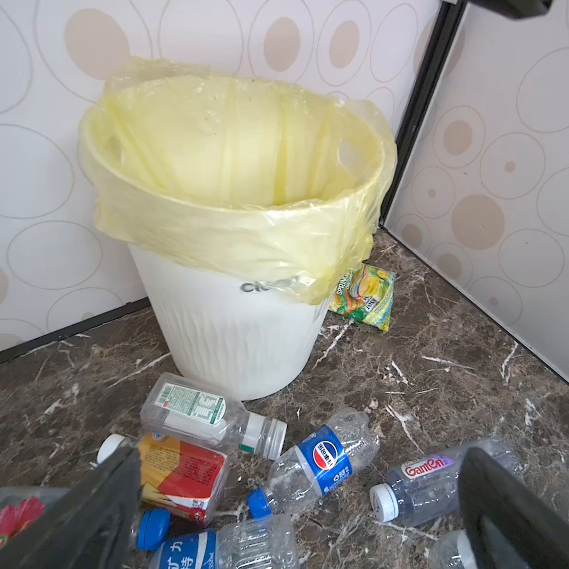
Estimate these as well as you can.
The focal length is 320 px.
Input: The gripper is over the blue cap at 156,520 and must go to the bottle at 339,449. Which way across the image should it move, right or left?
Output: right
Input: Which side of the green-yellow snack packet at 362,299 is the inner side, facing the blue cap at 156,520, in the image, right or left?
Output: left
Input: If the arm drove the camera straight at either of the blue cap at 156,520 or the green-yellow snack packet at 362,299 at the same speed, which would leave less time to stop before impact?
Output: the blue cap
